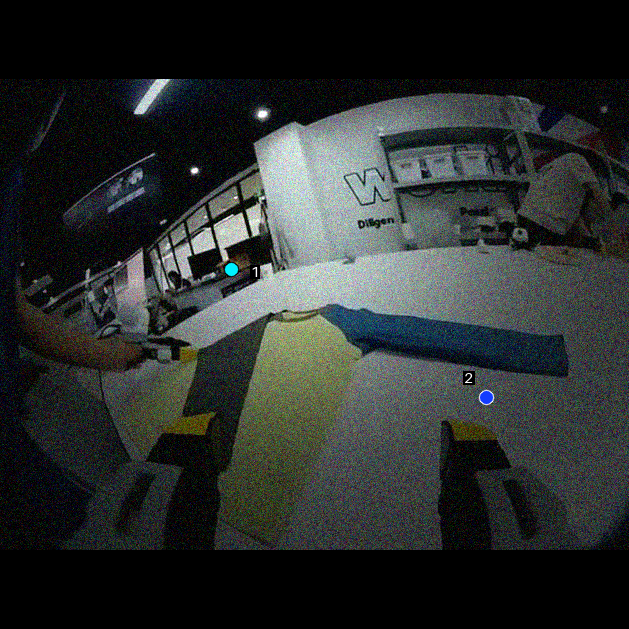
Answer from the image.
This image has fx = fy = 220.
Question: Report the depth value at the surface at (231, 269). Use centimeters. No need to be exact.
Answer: About 251 centimeters.

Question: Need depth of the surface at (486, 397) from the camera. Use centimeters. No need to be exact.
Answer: About 16 centimeters.

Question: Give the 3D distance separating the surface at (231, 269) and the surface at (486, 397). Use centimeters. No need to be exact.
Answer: About 269 centimeters.

